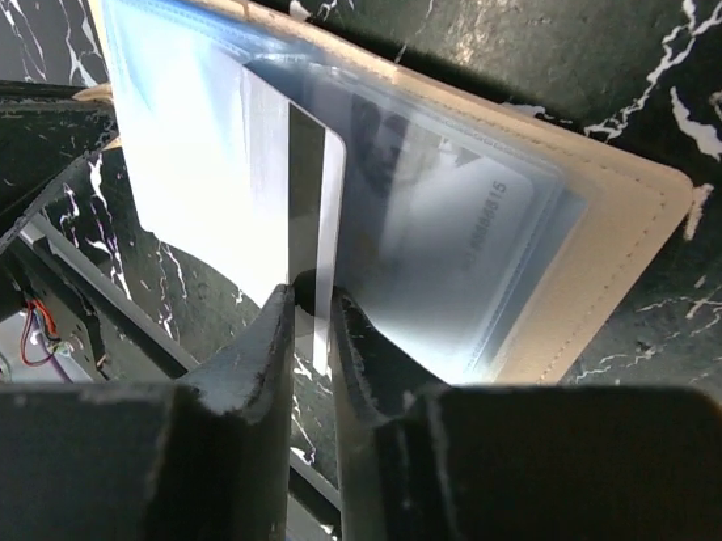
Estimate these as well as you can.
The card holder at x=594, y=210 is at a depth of 3.8 inches.
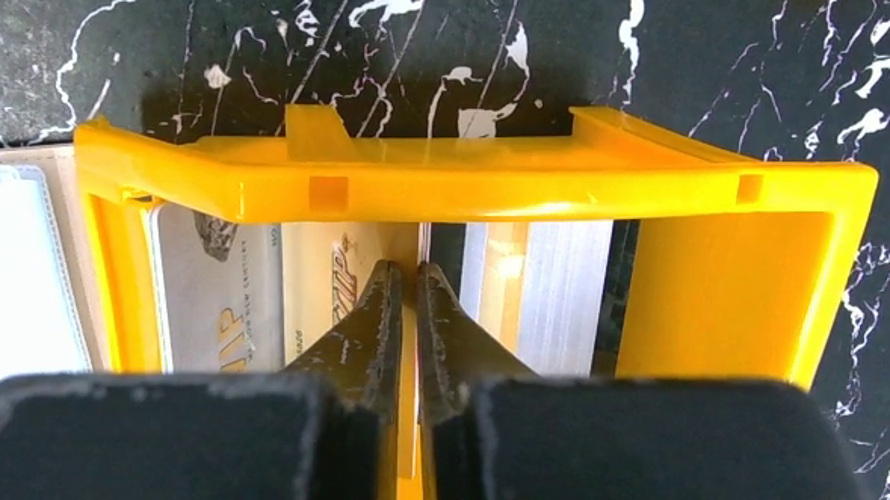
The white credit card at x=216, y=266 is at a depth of 5.8 inches.
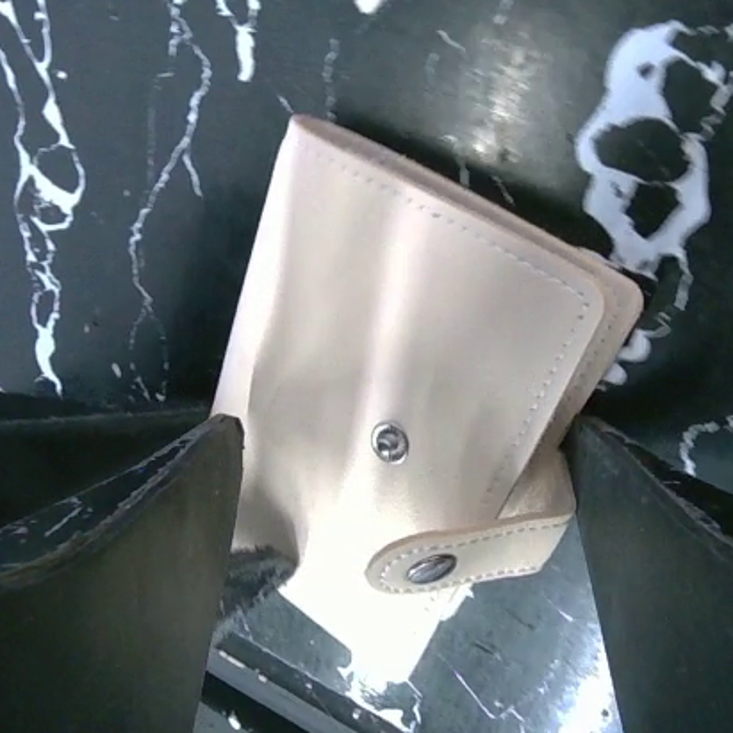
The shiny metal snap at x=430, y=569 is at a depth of 5.1 inches.
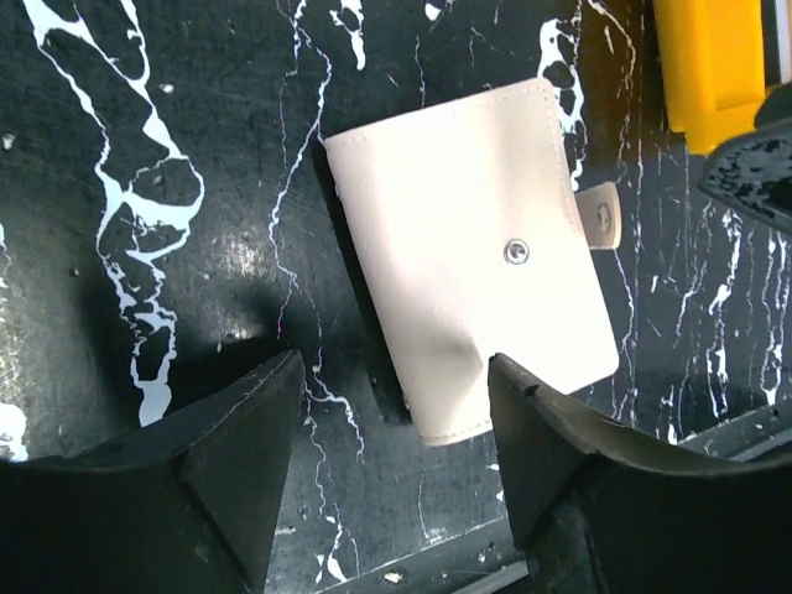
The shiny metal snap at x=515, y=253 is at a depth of 6.3 inches.
